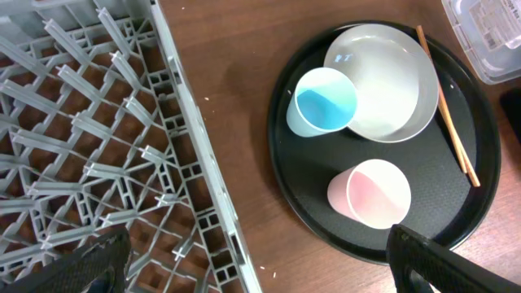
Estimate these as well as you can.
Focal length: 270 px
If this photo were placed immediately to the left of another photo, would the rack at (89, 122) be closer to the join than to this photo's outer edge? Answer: no
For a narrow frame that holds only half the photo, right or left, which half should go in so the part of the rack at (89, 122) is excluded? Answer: right
